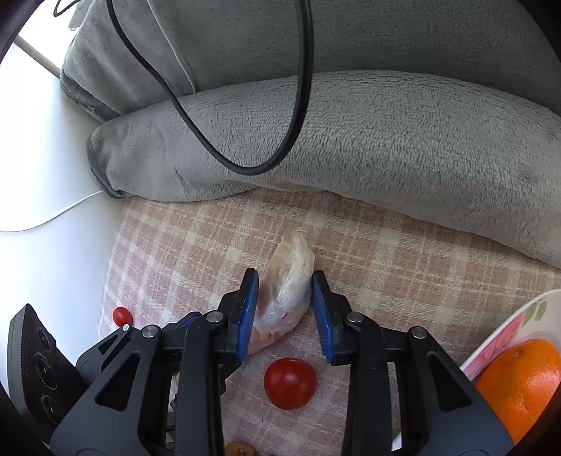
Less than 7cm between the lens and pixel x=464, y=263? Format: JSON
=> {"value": false}
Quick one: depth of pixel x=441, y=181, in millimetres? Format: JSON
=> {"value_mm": 69}
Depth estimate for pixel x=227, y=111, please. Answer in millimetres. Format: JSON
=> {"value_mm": 105}
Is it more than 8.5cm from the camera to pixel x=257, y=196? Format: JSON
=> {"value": true}
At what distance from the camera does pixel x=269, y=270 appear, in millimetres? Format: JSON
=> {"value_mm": 124}
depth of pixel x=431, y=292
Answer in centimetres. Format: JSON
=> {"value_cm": 9.8}
